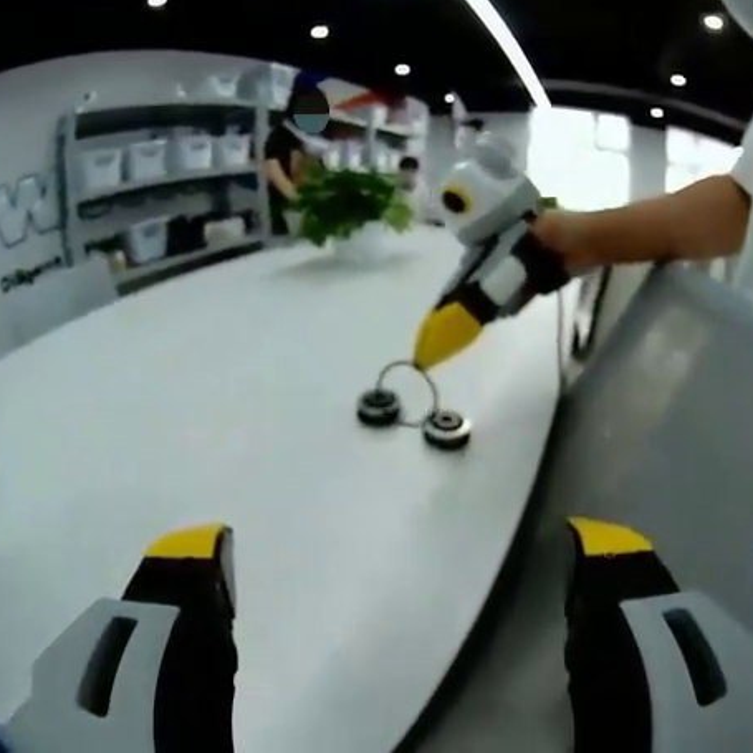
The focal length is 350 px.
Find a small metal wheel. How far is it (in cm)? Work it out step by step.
Position in the image: (447, 431)
Edge pixels: (427, 420), (467, 440)
Span in pixels = √((467 - 427)² + (440 - 420)²) = 45 px
True span ≈ 3.8 cm
Depth = focal length · true span / span in pixels = 350 · 3.8 / 45 = 29.6 cm
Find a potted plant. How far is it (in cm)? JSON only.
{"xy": [348, 206], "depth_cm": 84.3}
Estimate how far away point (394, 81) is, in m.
3.605
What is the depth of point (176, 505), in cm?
23.1
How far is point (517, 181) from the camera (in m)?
0.231
